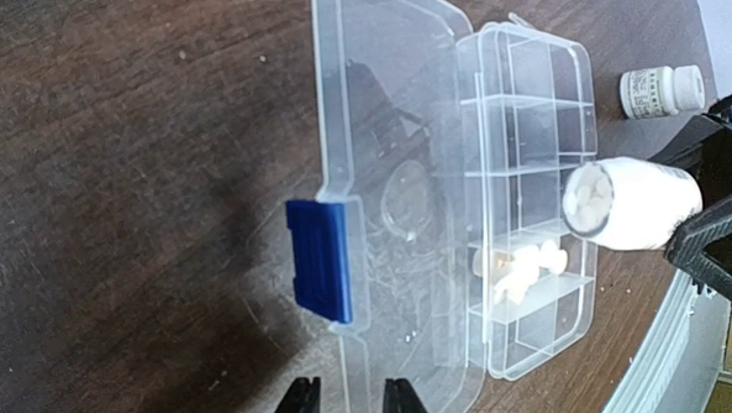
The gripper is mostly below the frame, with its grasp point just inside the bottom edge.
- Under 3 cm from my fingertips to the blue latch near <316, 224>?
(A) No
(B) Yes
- (A)
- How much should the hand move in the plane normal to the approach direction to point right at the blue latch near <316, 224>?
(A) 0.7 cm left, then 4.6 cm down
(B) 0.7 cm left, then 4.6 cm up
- (B)
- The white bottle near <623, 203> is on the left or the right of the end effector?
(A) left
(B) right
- (B)
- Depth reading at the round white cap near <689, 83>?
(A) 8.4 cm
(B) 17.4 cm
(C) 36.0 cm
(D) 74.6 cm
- (B)
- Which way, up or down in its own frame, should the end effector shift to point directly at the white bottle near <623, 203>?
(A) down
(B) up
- (B)
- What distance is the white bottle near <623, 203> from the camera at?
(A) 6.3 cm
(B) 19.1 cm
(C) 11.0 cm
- (C)
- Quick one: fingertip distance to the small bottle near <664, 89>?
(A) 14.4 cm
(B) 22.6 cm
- (B)
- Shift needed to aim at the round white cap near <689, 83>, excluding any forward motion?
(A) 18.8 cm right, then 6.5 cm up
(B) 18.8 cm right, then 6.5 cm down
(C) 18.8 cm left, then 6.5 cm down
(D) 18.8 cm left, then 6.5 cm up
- (A)
